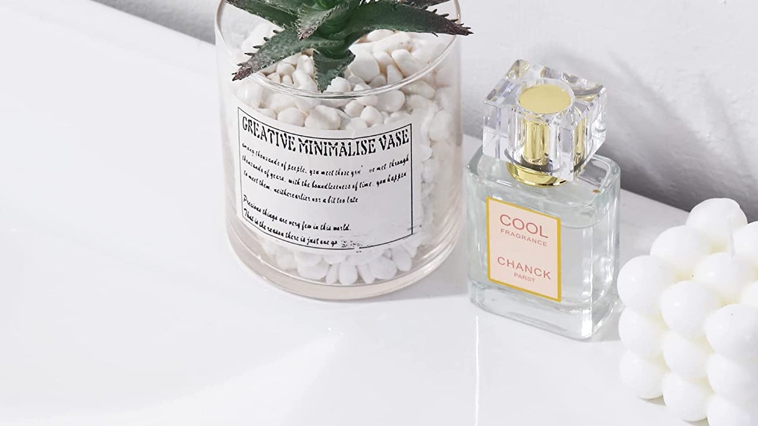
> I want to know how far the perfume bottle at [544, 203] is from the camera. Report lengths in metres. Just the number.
0.655
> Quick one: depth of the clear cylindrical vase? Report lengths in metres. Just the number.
0.647
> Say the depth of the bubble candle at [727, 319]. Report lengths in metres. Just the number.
0.613
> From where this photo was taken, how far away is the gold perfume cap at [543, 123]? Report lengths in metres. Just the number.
0.633
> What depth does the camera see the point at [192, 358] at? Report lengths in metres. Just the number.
0.701
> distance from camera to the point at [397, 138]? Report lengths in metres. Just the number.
0.649
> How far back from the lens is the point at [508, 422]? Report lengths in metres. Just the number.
0.654
